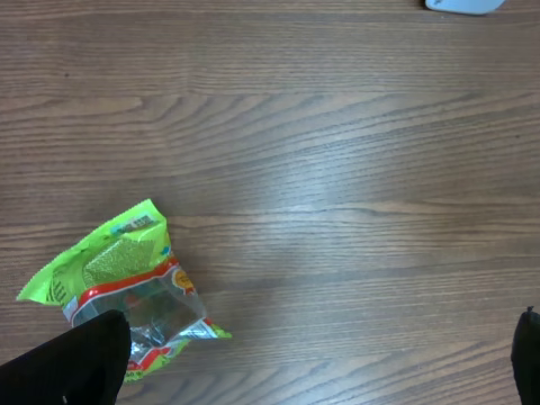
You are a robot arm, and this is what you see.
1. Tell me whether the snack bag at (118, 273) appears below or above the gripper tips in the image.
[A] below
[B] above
[B] above
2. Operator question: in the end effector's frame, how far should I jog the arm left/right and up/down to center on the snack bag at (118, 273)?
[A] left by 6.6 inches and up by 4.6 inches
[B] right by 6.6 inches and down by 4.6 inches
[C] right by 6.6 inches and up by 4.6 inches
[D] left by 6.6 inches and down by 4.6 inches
[D] left by 6.6 inches and down by 4.6 inches
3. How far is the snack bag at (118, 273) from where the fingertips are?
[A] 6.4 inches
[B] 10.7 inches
[B] 10.7 inches
